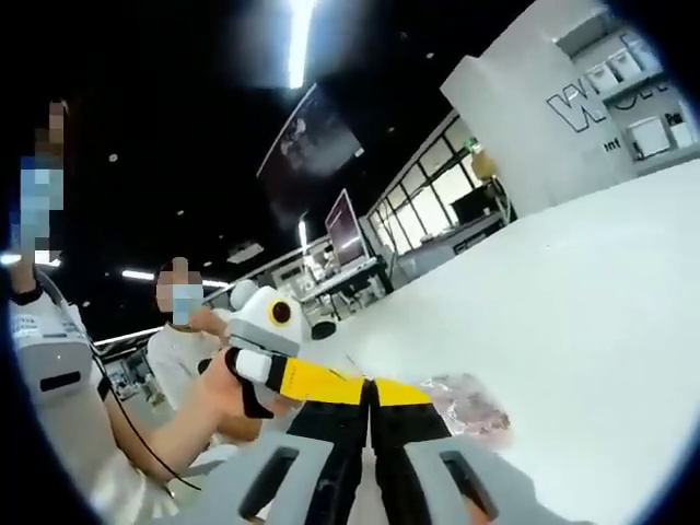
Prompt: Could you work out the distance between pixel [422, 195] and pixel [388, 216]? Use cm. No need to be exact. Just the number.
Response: 131

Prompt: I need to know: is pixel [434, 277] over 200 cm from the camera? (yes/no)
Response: no

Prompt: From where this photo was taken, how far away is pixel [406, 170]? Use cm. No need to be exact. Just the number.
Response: 454

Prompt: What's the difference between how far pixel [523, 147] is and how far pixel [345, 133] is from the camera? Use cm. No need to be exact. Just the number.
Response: 116

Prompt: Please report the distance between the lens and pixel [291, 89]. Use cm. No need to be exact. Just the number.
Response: 176

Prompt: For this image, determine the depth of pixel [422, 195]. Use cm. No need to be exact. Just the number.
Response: 447

